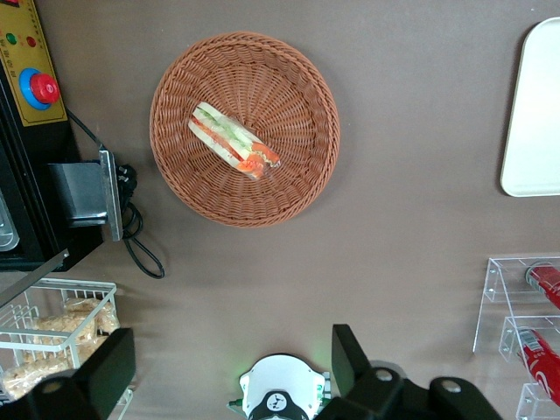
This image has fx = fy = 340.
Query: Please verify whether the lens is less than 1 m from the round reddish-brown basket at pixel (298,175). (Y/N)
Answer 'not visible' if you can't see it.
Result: Y
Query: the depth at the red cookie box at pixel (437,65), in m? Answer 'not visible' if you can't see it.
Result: not visible
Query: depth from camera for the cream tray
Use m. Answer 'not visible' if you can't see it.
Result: 0.528 m
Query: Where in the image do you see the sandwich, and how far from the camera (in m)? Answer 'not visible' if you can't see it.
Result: (234,139), 0.464 m
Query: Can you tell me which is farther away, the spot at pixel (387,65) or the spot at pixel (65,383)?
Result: the spot at pixel (387,65)
